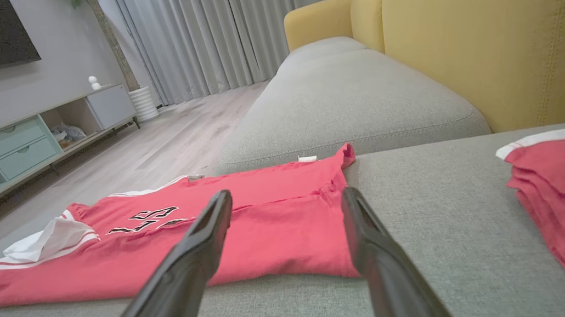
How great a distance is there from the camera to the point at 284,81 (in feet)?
3.449

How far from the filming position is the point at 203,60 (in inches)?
141.70

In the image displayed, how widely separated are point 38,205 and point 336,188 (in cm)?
211.2

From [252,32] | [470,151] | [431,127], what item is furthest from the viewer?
[252,32]

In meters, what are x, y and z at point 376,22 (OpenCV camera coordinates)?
(0.485, -0.700, 1.432)

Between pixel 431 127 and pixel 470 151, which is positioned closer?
pixel 470 151

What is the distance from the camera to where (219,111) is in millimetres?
2651

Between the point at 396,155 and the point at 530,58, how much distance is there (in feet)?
0.940

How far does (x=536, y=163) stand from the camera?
0.600ft

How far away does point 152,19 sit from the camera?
11.297ft

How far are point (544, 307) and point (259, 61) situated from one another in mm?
3683

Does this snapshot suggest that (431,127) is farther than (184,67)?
No

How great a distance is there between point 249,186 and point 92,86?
9.979 ft

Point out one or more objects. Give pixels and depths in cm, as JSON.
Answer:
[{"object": "TV cabinet", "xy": [13, 144], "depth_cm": 170.3}]

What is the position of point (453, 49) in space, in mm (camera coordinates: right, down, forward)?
(396, -252, 632)

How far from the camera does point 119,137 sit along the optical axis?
109.89 inches

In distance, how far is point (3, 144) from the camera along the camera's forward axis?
1.649 metres

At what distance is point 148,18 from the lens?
3.436 meters
